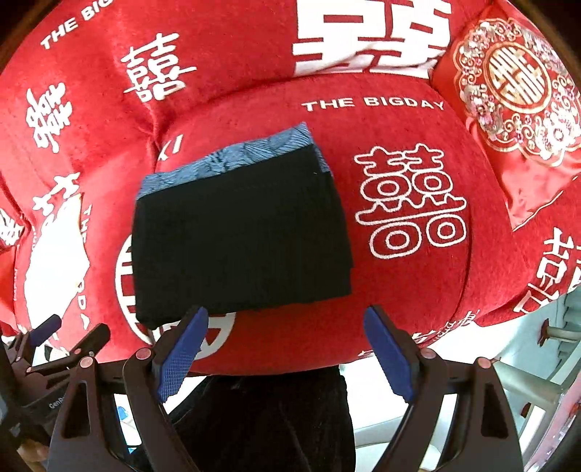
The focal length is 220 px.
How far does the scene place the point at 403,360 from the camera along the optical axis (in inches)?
2.71

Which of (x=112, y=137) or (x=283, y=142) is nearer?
(x=283, y=142)

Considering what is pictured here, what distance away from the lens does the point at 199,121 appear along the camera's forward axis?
41.0 centimetres

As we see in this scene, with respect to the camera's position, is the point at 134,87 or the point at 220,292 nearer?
the point at 220,292

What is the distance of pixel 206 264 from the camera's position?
241mm

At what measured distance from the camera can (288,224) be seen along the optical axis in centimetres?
23.1

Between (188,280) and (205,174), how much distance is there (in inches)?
5.28

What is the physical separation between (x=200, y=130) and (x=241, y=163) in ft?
0.78

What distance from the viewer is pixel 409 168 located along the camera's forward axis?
0.30 m

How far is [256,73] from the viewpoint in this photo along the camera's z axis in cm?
33.6

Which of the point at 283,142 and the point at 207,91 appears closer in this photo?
the point at 283,142

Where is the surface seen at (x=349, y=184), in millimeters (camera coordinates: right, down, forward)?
(92, -92, 309)

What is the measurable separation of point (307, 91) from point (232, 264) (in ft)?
1.23

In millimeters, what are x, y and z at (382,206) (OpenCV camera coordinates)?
(137, -58, 295)

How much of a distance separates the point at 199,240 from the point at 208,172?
0.09 meters

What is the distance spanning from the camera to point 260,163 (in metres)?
0.24

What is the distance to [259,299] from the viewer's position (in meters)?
0.23

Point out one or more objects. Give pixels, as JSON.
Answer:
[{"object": "person", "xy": [268, 425]}]
